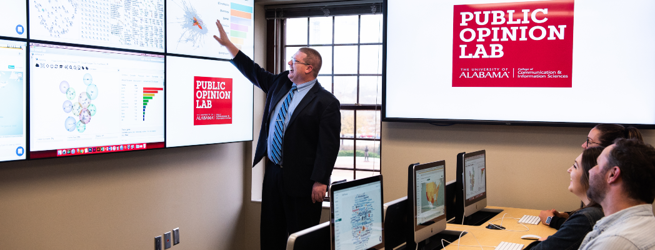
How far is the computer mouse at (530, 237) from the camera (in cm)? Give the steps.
Endpoints: (521, 236), (541, 237)
Physical span ≈ 11.1 cm
Span in the image = √((541 − 521)² + (237 − 236)²) = 20 px
Focal length ≈ 460 px
Distance from the camera = focal length × physical span ÷ span in the image = 460 × 11.1 ÷ 20 = 255.3 cm
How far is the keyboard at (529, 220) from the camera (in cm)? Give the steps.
Endpoints: (520, 218), (540, 220)
Physical span ≈ 12.8 cm
Span in the image = √((540 − 520)² + (220 − 218)²) = 20 px
Distance from the camera = focal length × physical span ÷ span in the image = 460 × 12.8 ÷ 20 = 294.4 cm
